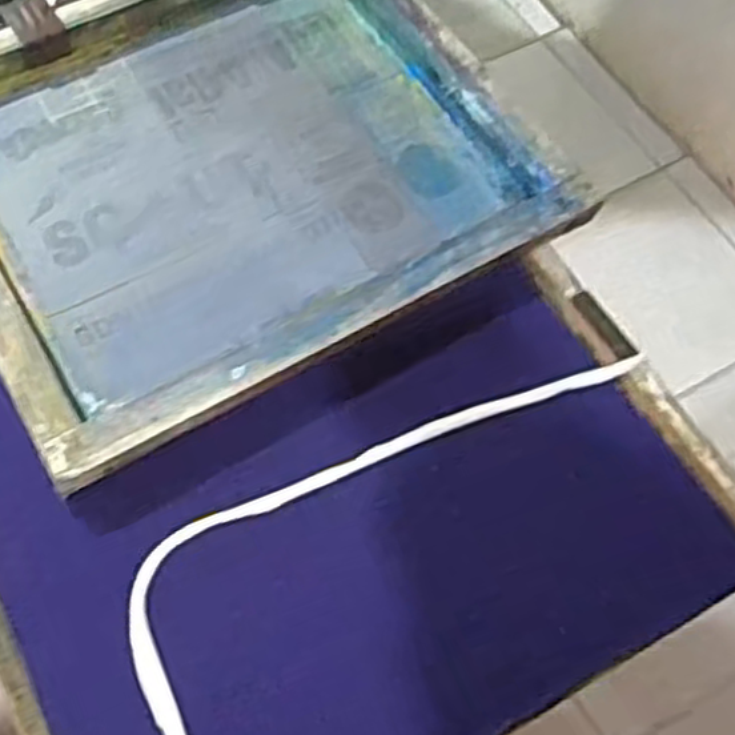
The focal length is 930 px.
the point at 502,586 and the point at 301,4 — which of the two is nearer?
the point at 502,586

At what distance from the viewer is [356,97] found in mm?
998

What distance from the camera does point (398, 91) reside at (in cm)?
101.0

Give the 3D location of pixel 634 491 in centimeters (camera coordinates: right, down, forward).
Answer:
(22.0, 10.3, 86.1)

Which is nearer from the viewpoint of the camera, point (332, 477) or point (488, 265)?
point (332, 477)

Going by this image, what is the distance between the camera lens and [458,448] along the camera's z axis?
84.3 centimetres

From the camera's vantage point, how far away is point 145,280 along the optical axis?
853 mm

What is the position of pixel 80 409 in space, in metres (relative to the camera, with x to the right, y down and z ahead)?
(-0.250, 0.036, 0.783)

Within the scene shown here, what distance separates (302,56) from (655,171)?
52.67 inches

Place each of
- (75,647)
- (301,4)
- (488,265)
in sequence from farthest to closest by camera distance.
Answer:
(301,4) → (488,265) → (75,647)

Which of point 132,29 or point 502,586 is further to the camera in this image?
point 132,29

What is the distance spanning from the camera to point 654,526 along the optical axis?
2.801 feet

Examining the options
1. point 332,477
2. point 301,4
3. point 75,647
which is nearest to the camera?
point 75,647

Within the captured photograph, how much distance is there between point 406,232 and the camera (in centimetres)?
93.2

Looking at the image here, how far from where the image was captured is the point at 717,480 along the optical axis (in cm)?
88.5

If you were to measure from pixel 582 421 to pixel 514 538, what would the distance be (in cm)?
11.8

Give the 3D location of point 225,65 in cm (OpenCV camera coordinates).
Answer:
(-15.6, -33.0, 99.0)

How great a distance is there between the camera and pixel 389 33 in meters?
1.036

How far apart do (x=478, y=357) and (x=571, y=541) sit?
0.173 meters

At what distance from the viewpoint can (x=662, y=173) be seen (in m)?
2.149

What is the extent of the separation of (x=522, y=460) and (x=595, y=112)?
156.0 centimetres

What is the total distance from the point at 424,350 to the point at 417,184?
211mm

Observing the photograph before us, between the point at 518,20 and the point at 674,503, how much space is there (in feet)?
5.473
